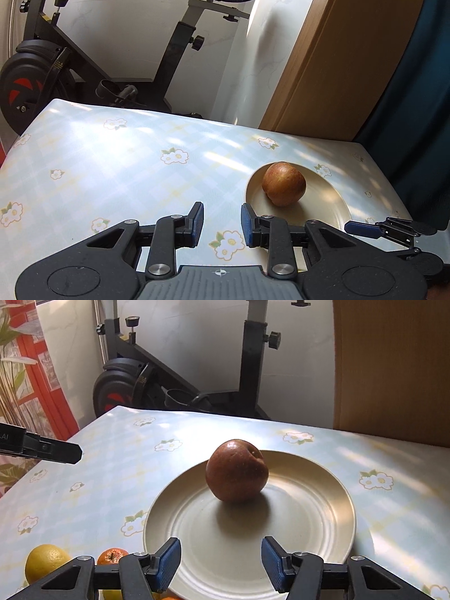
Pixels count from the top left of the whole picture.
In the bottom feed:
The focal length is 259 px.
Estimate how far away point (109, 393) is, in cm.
100.6
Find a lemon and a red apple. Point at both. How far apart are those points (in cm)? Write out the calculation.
Lemon: pixel (46, 559), depth ≈ 19.0 cm
Red apple: pixel (237, 471), depth ≈ 23.9 cm
Difference in the image plane ≈ 19.4 cm
Depth difference = 23.9 − 19.0 = 4.9 cm
Distance = √(difference in the image plane² + depth difference²) = √(19.4² + 4.9²) = 20.0 cm
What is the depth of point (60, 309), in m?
0.858
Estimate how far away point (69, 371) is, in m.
1.023
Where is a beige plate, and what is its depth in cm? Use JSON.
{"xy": [319, 517], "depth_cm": 23.5}
